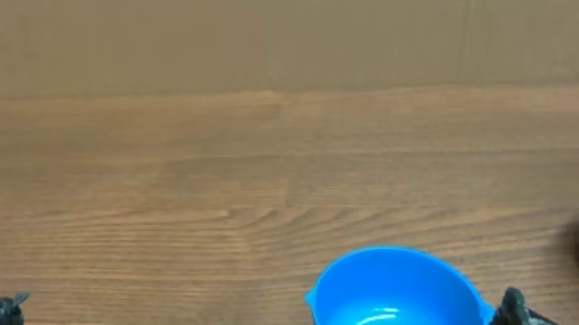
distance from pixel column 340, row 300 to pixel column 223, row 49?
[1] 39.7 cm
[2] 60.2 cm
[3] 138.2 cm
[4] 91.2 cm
[1]
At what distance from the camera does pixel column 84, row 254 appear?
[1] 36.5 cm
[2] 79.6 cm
[1]
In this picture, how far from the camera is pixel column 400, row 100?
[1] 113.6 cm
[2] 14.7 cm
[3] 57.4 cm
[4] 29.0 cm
[3]
